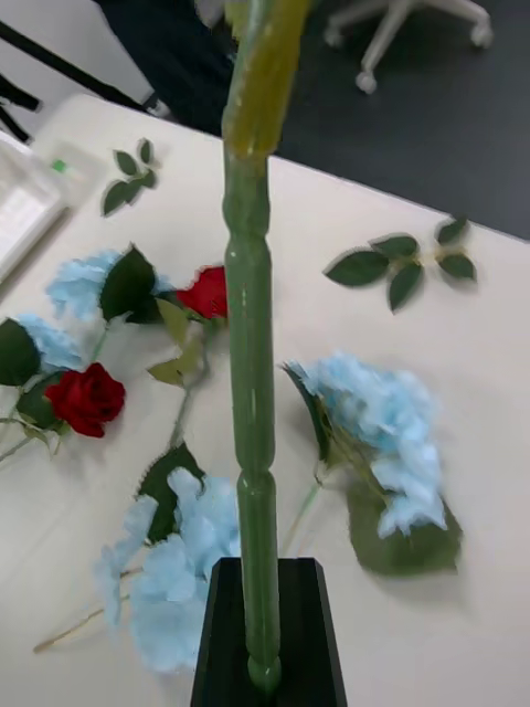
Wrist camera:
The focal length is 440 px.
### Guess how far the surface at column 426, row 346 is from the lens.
1.4 ft

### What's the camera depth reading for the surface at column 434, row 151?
4.7 ft

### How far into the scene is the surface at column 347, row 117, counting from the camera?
5.5 ft

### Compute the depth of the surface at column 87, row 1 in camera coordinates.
6.5 ft

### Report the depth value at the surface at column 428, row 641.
1.1 ft

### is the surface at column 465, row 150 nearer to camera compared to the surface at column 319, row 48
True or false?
true

